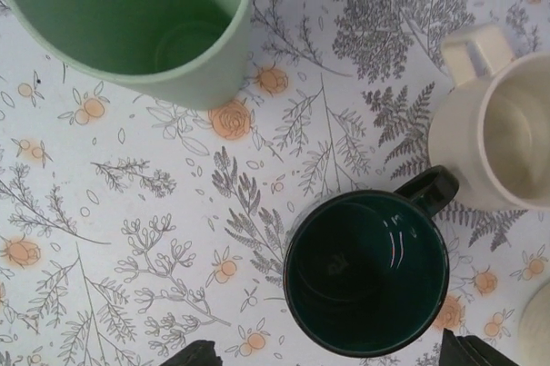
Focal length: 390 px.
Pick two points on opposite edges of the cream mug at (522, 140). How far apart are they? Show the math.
Actual span ≈ 8.5 cm
Edges: (513, 208), (535, 53)
Span in the image = √((535 − 513)² + (208 − 53)²) = 157 px
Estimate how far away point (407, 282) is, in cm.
25.1
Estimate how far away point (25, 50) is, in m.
0.248
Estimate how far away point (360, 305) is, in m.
0.273
